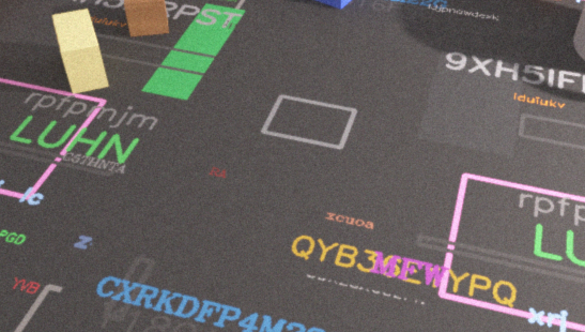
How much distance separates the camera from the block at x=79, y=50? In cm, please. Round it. 53 cm
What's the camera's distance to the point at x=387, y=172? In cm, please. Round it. 49 cm
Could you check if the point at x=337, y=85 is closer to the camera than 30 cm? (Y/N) N
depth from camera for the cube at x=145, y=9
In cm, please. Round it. 59 cm
